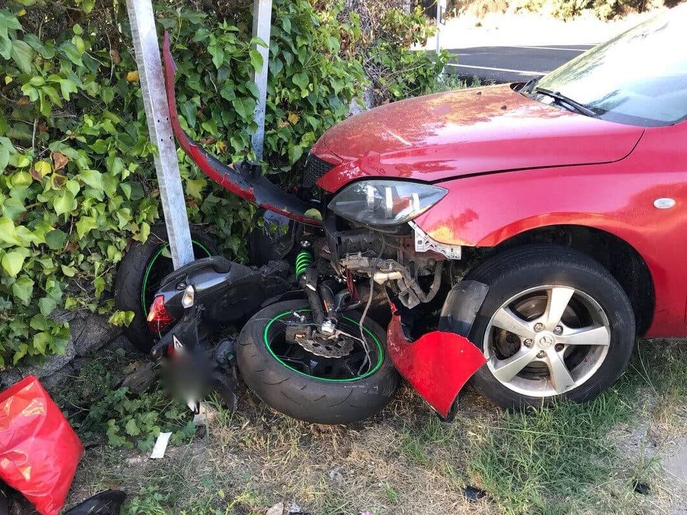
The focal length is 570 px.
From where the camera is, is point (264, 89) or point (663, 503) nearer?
point (663, 503)

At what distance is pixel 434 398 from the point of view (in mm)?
2514

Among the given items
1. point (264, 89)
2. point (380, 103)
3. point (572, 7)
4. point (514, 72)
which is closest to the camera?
point (264, 89)

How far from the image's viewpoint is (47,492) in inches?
93.2

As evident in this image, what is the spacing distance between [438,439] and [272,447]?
0.79 meters

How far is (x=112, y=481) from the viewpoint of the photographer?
8.51 feet

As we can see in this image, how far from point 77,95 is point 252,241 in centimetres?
129

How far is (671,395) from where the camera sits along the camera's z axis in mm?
2933

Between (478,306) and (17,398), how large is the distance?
2057 mm

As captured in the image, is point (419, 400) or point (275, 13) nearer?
point (419, 400)

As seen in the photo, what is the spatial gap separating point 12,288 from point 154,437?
0.96 metres

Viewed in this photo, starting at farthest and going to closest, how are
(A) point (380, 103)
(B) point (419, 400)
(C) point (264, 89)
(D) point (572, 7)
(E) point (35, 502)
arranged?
(D) point (572, 7) → (A) point (380, 103) → (C) point (264, 89) → (B) point (419, 400) → (E) point (35, 502)

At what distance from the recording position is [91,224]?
283 centimetres

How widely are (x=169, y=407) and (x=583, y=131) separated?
7.99 ft

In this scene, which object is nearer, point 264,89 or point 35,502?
point 35,502

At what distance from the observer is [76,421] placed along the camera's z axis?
294 centimetres

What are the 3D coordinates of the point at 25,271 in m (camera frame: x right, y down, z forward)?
(-1.51, 0.07, 2.75)

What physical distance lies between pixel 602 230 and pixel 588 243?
293mm

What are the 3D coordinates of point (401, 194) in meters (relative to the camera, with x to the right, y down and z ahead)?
(0.26, -0.28, 2.53)

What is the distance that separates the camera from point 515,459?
8.47 feet

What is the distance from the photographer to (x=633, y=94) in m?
2.86

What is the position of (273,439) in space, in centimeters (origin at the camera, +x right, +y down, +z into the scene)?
(-34, 88, 276)

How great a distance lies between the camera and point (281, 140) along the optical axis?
3842 millimetres
